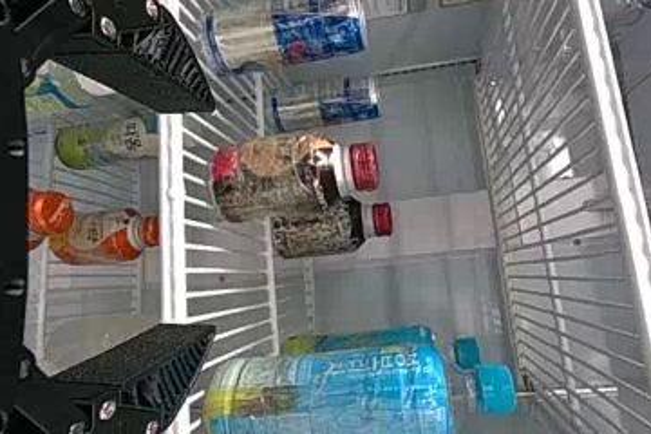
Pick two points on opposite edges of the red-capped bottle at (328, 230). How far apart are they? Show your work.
Physical size ~ 13.2 cm
Opposite edges: (273, 245), (392, 213)
Size in pixels = sqrt((392 - 273)**2 + (245 - 213)**2) = 123 px
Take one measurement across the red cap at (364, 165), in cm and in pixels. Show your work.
Physical size ~ 3.9 cm
Opposite edges: (362, 143), (368, 191)
Size in pixels = sqrt((368 - 362)**2 + (191 - 143)**2) = 48 px
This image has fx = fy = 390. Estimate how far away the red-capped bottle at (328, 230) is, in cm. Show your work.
Distance = focal length * physical size / size in pixels = 390 * 13.2 / 123 = 41.9 cm
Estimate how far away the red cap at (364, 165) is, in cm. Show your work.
Distance = focal length * physical size / size in pixels = 390 * 3.9 / 48 = 31.7 cm
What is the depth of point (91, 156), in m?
0.496
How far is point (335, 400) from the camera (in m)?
0.248
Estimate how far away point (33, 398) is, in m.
0.084
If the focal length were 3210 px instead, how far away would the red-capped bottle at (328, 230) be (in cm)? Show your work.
Distance = focal length * physical size / size in pixels = 3210 * 13.2 / 123 = 344.5 cm
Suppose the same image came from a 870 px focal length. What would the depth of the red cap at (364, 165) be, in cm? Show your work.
Distance = focal length * physical size / size in pixels = 870 * 3.9 / 48 = 70.7 cm
